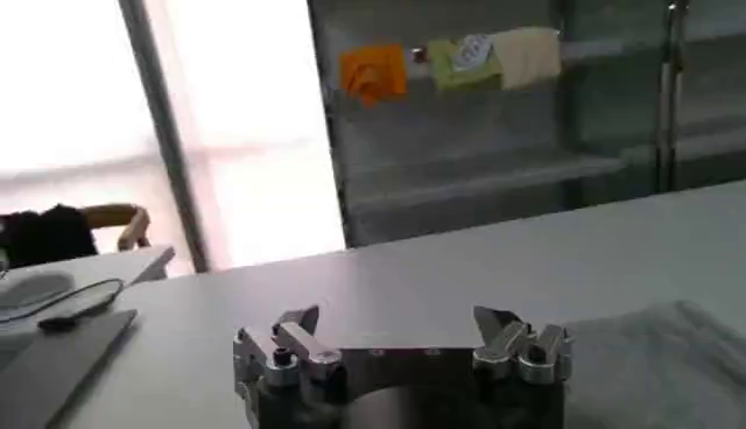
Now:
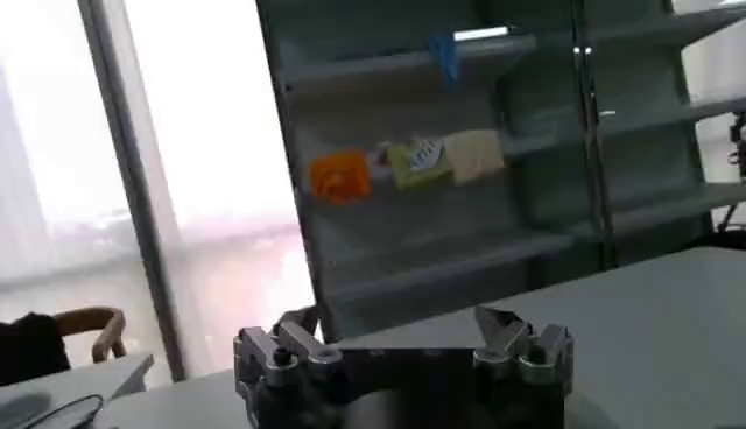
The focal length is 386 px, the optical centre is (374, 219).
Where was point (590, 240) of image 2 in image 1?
[646, 165]
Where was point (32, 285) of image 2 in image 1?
[58, 176]
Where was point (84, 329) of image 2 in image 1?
[110, 223]
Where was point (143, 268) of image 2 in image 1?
[165, 167]
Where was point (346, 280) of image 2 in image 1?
[373, 190]
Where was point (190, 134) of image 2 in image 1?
[209, 22]
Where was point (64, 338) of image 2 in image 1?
[91, 230]
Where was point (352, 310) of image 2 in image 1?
[375, 223]
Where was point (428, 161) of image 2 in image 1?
[473, 61]
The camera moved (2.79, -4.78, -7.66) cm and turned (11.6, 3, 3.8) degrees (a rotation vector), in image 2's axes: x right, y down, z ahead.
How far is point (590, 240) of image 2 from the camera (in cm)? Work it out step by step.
Match in image 1: (646, 165)
Lens distortion: small
With the camera's turn undone = (646, 165) rotated by (-11.6, -3, -3.8) degrees = (612, 228)
Shift in x = 612 - 590 = 22 px
Pixels from centre = 612 - 374 = 238 px
Depth = (focal length × move right - pixels from centre × move ahead) / shift = (386 × 2.79 - 238 × (-7.66)) / 22 = (1076.94 - (-1823.08)) / 22 = 2900.02 / 22 = 131.8 cm
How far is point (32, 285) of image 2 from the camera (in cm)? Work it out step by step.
Match in image 1: (58, 176)
Lens distortion: small
With the camera's turn undone = (58, 176) rotated by (-11.6, -3, -3.8) degrees = (22, 277)
Shift in x = 22 - 32 = -10 px
Pixels from centre = 22 - 374 = -352 px
Depth = (focal length × move right - pixels from centre × move ahead) / shift = (386 × 2.79 - (-352) × (-7.66)) / (-10) = (1076.94 - 2696.32) / (-10) = -1619.38 / (-10) = 161.9 cm
